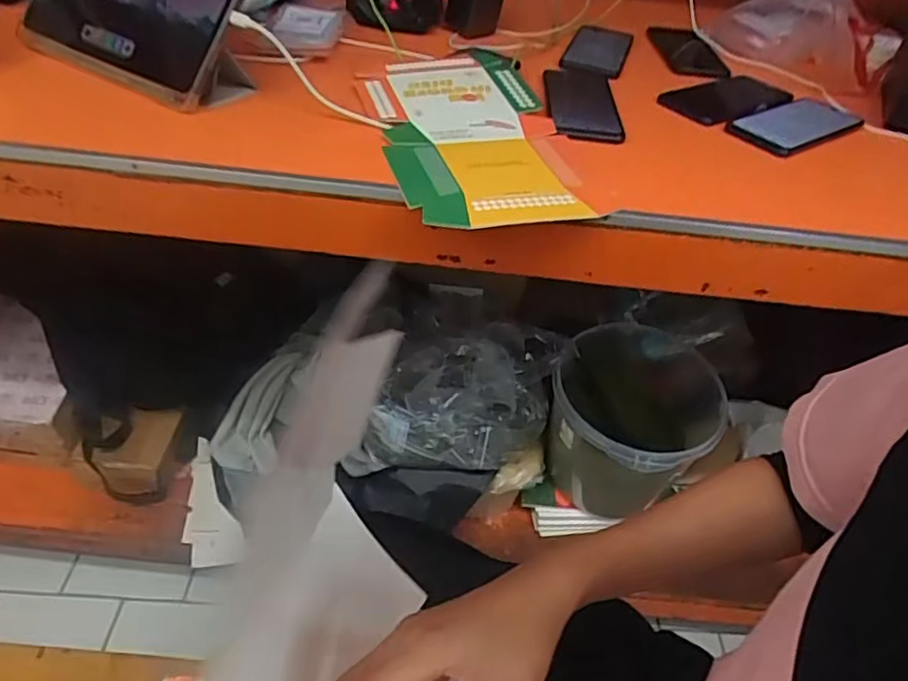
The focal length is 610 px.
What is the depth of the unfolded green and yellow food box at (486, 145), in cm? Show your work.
Opposite edges: (408, 207), (591, 209)
Physical span across the view: about 17.6 cm
Apparent span = sqrt((591 - 408)^2 + (209 - 207)^2) = 183 px
Distance = focal length * physical span / apparent span = 610 * 17.6 / 183 = 58.7 cm
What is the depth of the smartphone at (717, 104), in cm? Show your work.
Opposite edges: (657, 102), (792, 95)
Physical span across the view: about 15.7 cm
Apparent span = sqrt((792 - 657)^2 + (102 - 95)^2) = 135 px
Distance = focal length * physical span / apparent span = 610 * 15.7 / 135 = 70.9 cm
